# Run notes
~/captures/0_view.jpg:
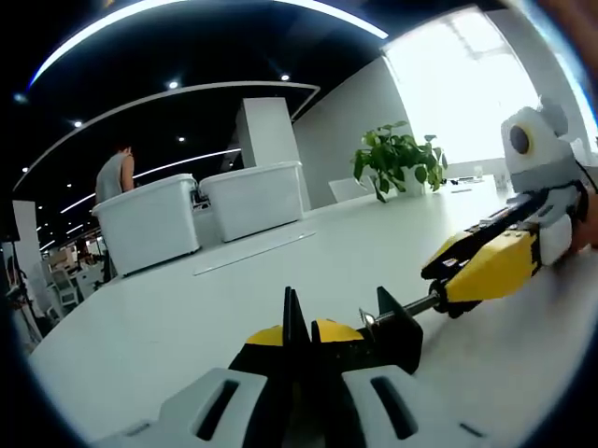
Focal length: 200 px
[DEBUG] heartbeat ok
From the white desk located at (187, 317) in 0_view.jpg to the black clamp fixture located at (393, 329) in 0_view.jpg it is 0.22 meters.
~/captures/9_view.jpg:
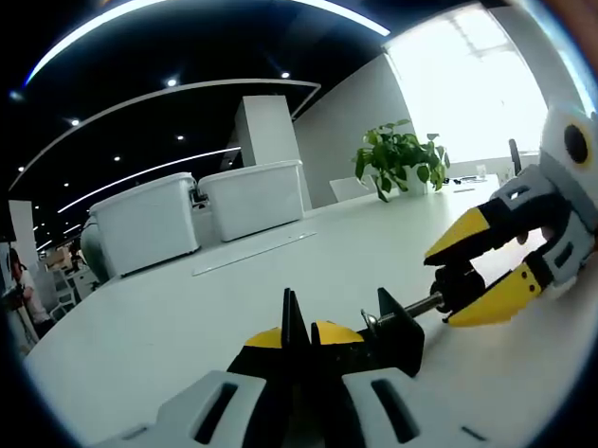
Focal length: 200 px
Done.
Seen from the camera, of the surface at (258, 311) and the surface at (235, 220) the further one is the surface at (235, 220).
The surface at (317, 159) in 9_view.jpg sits 3.82 meters from the camera.
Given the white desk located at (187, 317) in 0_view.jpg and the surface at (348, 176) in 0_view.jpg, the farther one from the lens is the surface at (348, 176) in 0_view.jpg.
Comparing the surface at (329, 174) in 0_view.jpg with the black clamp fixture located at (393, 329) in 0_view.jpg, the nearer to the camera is the black clamp fixture located at (393, 329) in 0_view.jpg.
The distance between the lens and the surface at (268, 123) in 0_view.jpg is 2.78 meters.
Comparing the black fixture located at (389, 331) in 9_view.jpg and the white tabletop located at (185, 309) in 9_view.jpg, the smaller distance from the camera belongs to the black fixture.
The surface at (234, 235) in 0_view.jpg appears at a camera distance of 0.70 meters.
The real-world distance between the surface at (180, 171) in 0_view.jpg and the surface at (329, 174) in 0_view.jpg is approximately 3.87 meters.
